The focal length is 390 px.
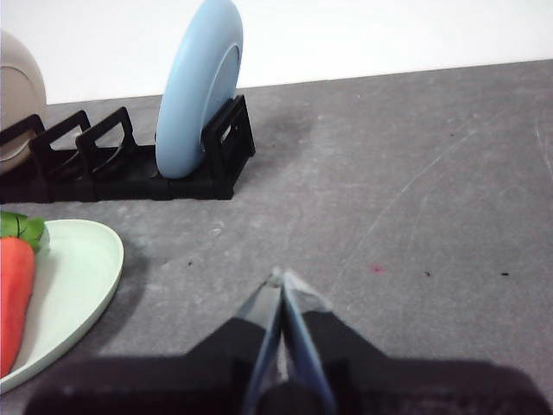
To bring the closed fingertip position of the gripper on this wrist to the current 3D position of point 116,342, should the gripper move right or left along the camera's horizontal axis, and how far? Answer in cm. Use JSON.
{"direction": "left", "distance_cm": 11.9}

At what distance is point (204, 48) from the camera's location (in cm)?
33.1

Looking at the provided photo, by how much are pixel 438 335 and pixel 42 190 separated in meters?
0.449

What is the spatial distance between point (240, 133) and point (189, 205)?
11.0 centimetres

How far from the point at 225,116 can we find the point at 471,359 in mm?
311

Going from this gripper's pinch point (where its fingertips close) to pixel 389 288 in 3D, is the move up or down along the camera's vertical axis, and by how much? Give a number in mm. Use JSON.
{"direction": "down", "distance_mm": 34}

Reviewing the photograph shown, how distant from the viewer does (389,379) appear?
0.054 metres

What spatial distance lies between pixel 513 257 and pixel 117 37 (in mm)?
753

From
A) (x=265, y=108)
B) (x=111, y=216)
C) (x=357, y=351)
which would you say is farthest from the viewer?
(x=265, y=108)

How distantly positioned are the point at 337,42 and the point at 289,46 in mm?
85

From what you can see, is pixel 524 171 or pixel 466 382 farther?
pixel 524 171

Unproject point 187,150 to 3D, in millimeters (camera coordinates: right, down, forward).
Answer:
(-93, -54, 376)

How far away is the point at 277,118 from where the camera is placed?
59.8 centimetres

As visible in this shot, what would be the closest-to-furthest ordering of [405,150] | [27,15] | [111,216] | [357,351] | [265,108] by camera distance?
[357,351], [111,216], [405,150], [265,108], [27,15]

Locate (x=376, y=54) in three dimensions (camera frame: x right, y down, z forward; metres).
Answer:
(0.164, -0.269, 0.689)

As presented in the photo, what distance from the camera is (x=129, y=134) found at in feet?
1.671

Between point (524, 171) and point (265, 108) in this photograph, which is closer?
point (524, 171)

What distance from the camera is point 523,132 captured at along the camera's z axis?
45.0cm

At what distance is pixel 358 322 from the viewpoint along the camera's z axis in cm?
26.4

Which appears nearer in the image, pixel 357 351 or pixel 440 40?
pixel 357 351

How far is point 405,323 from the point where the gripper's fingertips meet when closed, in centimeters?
15.6

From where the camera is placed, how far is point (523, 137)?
44.0 centimetres

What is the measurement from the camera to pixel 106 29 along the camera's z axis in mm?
736

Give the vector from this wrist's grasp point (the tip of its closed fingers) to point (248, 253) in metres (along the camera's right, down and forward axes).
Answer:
(-0.030, 0.015, 0.205)

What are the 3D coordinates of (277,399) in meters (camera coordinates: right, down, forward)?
(-0.002, 0.079, 0.160)

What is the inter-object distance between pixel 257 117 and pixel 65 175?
0.286m

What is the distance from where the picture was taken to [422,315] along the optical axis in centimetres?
26.2
